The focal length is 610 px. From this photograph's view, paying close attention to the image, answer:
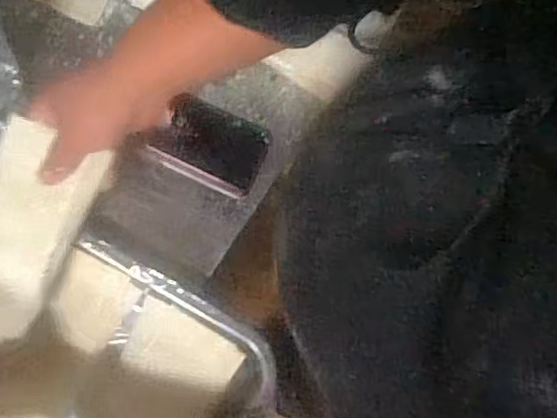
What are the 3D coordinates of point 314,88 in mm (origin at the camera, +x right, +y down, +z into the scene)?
(35, -131, 673)

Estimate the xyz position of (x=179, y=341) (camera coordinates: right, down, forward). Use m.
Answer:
(-0.092, 0.119, 0.556)

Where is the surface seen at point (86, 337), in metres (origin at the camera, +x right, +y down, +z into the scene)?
(-0.172, 0.116, 0.531)

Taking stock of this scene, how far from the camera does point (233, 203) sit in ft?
2.08

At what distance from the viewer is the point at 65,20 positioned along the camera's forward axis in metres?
0.63

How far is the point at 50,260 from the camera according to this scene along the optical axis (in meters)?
0.47

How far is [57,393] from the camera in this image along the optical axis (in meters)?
0.54

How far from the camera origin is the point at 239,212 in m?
0.63

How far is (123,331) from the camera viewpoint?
1.825 ft

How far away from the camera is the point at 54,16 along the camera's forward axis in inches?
24.54

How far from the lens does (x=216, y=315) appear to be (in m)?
0.55

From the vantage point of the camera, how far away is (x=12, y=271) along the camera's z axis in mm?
459
